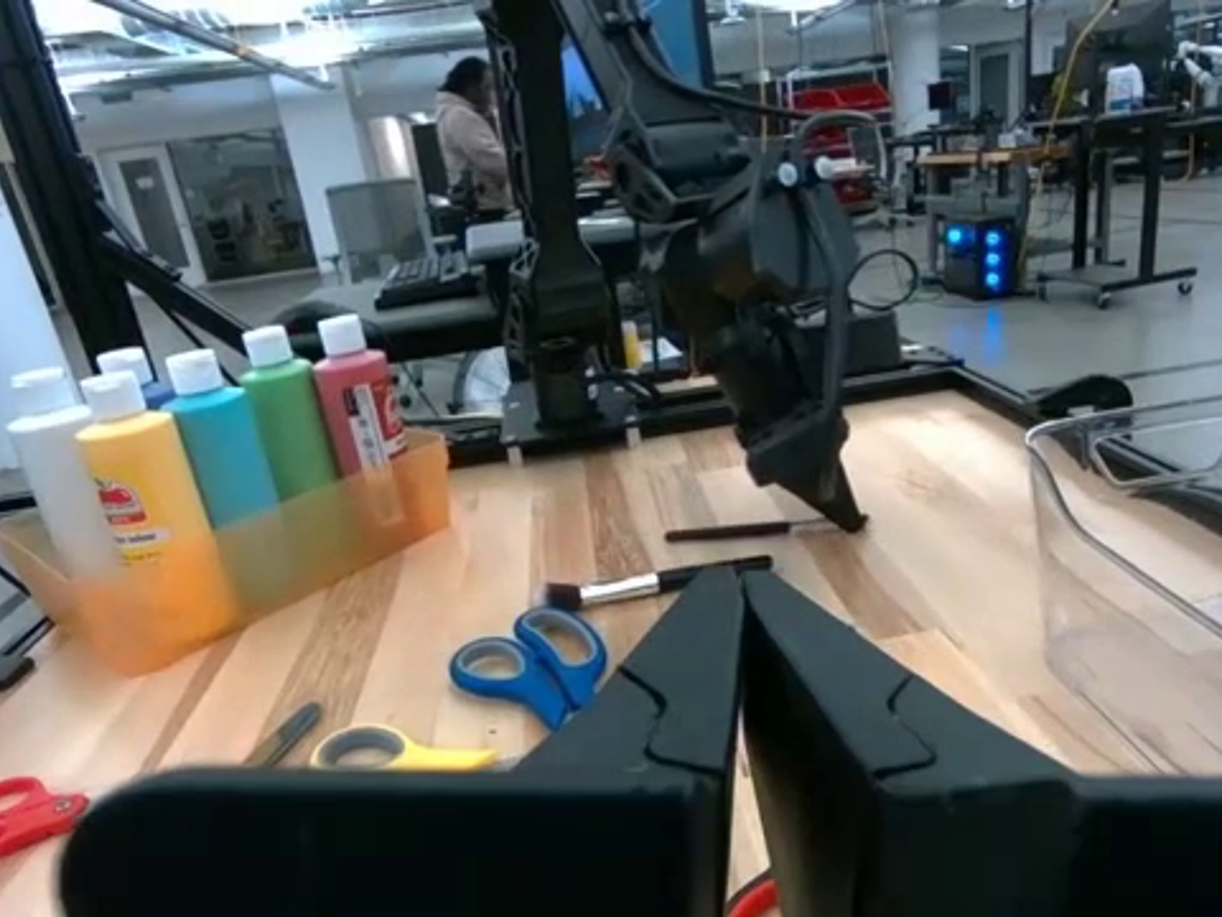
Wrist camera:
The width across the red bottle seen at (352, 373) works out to 4 cm.
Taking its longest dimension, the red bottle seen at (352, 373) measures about 11 cm.
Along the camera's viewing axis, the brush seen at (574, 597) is 48 cm out.
